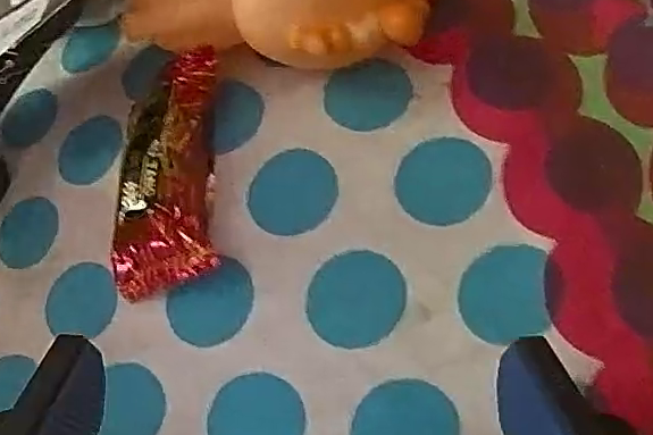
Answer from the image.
Suppose the image is cut down the middle and the two halves trade places. Would the red candy wrapper then sit in the right-hand half?
yes
If this photo were printed mirror-reversed across a two-page spread, which page would the red candy wrapper be on, left or right?
right
